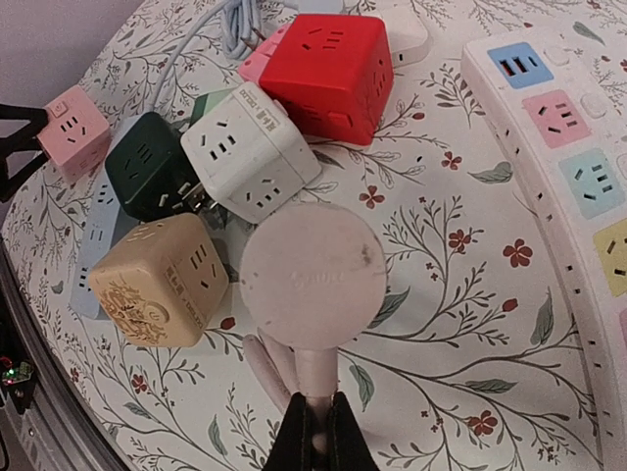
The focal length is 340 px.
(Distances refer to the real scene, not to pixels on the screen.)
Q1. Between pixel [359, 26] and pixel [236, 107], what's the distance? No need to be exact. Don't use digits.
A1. eight centimetres

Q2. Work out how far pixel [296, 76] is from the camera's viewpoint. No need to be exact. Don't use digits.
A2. seventeen centimetres

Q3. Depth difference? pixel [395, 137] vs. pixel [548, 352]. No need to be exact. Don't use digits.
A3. six centimetres

